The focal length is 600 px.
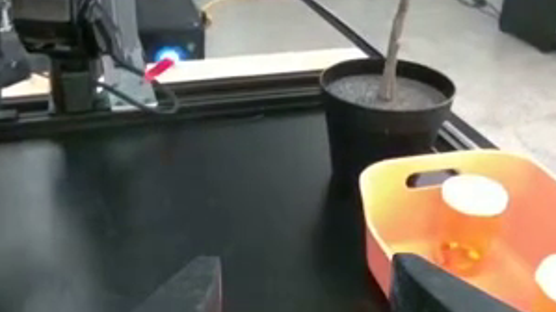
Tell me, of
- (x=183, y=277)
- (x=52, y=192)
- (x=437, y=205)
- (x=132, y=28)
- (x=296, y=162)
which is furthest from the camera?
(x=132, y=28)

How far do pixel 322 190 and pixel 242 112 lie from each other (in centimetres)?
17.5

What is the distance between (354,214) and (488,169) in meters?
0.12

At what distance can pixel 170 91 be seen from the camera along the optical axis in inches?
26.81

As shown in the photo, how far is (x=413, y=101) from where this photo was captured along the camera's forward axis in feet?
1.76

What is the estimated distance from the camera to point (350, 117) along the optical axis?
20.12 inches

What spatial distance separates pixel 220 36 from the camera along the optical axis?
333.5 cm

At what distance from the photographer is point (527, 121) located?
8.208 ft

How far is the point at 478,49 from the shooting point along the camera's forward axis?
3.27 meters

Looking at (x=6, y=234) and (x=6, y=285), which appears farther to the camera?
(x=6, y=234)

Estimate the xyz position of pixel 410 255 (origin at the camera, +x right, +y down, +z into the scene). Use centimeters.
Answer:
(2.3, 1.7, 10.5)

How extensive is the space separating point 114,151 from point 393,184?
30.0cm

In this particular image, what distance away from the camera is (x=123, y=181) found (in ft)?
1.85

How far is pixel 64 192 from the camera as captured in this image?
54.6 cm

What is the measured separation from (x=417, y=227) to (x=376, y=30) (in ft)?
10.04

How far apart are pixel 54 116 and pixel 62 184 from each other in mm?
116

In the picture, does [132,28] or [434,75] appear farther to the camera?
[132,28]

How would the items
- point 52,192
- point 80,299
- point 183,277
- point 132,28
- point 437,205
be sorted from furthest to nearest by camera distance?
1. point 132,28
2. point 52,192
3. point 437,205
4. point 80,299
5. point 183,277

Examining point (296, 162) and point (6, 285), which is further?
point (296, 162)

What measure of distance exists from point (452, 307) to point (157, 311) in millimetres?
40

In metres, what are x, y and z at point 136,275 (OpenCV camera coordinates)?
(-0.107, 0.090, 0.450)

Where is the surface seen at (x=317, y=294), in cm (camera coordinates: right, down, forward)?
(2.8, 10.1, 43.7)

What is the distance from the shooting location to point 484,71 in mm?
3000
